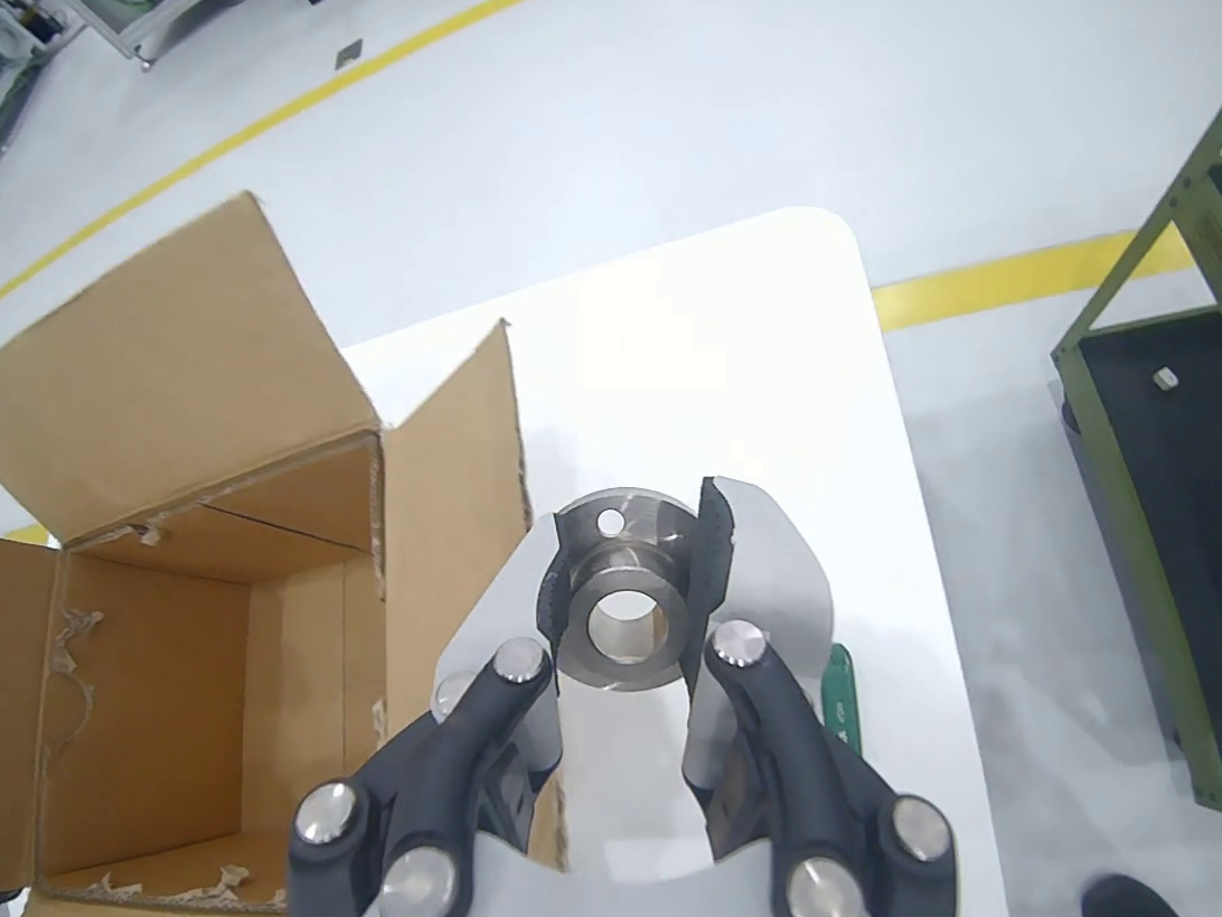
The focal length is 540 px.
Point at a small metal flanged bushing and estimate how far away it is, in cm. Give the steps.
Location: (627, 541)
Edge pixels: (627, 488), (627, 690)
Span in the image = 690 - 488 = 202 px
Actual span ≈ 5.1 cm
Depth = focal length · actual span / span in the image = 540 · 5.1 / 202 = 13.6 cm
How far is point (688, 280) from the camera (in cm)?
43.8
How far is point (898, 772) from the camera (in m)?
0.313
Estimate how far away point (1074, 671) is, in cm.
77.7
